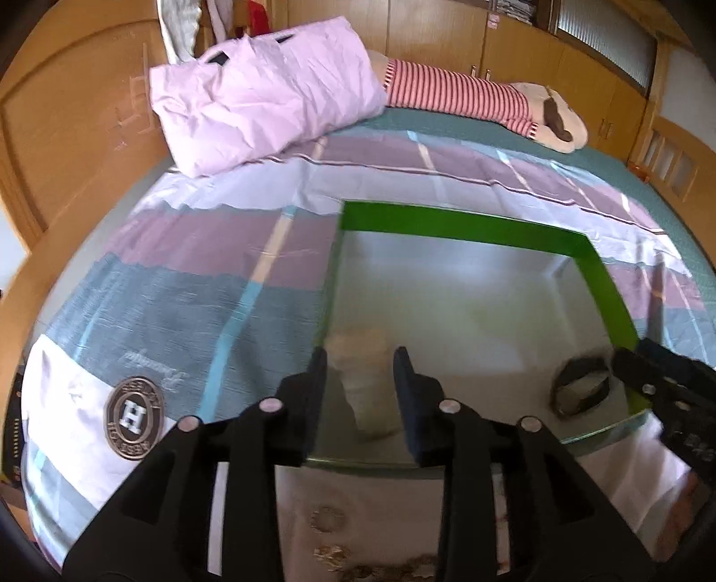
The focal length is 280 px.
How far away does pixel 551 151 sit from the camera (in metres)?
0.642

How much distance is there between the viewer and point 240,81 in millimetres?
373

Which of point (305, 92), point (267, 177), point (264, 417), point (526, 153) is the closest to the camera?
point (264, 417)

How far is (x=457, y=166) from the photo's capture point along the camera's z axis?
459mm

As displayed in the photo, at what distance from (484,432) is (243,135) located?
20.24 inches

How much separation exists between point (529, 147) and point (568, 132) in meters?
0.251

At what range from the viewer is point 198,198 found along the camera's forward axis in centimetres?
36.4

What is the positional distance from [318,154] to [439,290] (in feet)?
1.151

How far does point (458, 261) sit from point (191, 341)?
27.6 centimetres

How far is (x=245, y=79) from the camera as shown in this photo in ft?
1.219

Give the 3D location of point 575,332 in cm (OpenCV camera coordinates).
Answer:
(24.1, 5.3, 23.1)

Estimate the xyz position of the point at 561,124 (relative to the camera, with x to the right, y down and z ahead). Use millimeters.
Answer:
(680, -535, 609)

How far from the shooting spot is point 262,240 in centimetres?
30.4

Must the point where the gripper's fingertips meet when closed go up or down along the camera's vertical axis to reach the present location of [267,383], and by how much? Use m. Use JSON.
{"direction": "down", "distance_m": 0.043}

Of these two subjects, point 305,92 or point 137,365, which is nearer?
point 137,365

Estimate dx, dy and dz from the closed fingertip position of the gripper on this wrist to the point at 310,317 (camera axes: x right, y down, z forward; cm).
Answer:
(-4.2, -0.6, 11.1)

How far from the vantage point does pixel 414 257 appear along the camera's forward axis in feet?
0.907

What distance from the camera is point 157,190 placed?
0.400 meters

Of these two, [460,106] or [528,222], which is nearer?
[528,222]

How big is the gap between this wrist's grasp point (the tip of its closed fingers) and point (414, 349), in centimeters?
10.5

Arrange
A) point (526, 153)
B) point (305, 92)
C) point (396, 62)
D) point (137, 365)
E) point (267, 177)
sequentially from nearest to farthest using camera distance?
point (137, 365)
point (267, 177)
point (305, 92)
point (526, 153)
point (396, 62)

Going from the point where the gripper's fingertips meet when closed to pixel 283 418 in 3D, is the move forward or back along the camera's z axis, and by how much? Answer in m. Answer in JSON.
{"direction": "back", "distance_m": 0.058}

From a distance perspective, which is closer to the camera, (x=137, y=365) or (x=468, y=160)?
(x=137, y=365)

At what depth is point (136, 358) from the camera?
198mm

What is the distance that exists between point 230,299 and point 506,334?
268 mm

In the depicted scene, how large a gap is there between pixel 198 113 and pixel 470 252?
0.514 metres

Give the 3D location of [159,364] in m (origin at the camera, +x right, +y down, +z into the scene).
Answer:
(-0.182, 0.073, 0.198)
